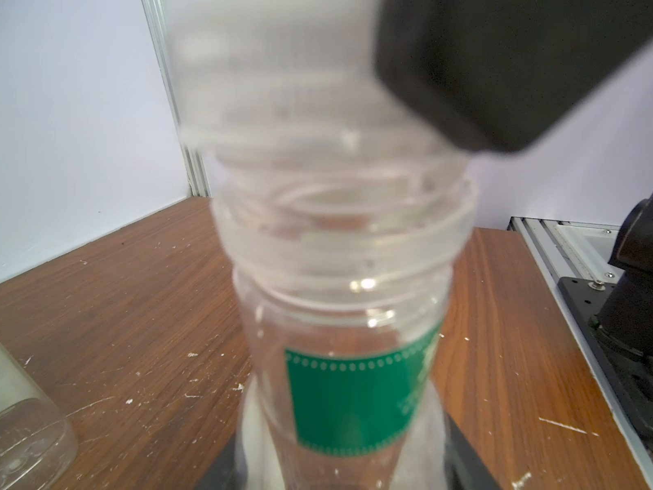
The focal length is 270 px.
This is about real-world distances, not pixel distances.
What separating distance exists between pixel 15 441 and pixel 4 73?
0.484 meters

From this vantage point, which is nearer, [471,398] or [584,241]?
[471,398]

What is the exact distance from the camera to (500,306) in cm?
31.2

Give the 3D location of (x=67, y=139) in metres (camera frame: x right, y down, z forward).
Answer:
(-0.426, -0.162, 0.469)

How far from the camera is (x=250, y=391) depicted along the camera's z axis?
91 millimetres

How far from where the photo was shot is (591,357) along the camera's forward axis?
0.822 ft

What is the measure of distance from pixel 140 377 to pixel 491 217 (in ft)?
1.912

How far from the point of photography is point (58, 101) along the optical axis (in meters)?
0.457

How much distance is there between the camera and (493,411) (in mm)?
207

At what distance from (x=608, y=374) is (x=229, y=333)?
1.155ft

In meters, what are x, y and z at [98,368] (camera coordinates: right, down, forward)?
(-0.214, 0.109, 0.252)

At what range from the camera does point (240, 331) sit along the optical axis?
286 millimetres

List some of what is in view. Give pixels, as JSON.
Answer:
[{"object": "green label", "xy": [344, 390]}]

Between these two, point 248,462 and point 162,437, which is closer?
point 248,462

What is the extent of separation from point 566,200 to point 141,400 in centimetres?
65.6

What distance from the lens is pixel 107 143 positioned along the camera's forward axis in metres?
0.529

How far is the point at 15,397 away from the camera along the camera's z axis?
0.155 meters

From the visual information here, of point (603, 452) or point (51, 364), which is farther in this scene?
point (51, 364)
